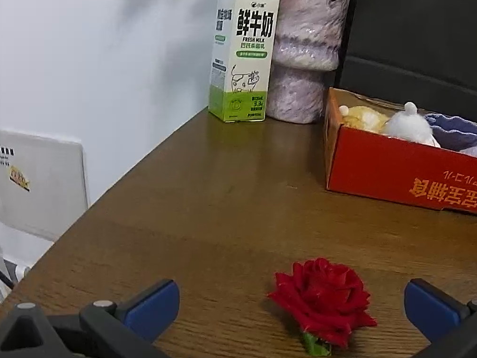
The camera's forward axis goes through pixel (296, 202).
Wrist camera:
Find the mottled purple vase in the camera frame (x right, y down, z forward) and report its coordinates in mm. -> (33, -286, 482)
Express the location of the rose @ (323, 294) relative to the camera as a 3D vector in mm, with the axes being x right, y down, z forward. -> (17, 53, 183)
Measured from the camera, what are the coordinates of the purple woven cloth pouch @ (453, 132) along x right, y down, z forward? Please use mm. -> (184, -71, 369)
